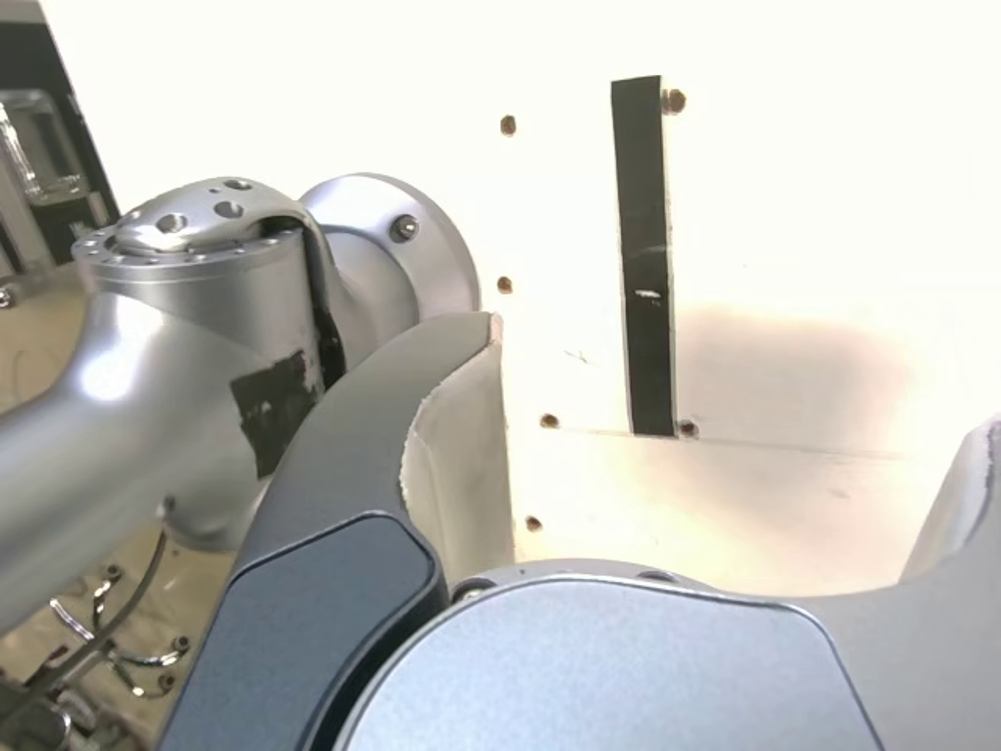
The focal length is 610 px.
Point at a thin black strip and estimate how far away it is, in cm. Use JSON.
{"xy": [637, 116], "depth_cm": 22.4}
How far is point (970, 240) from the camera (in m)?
0.204
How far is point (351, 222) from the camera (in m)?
0.261
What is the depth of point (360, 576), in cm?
6.7
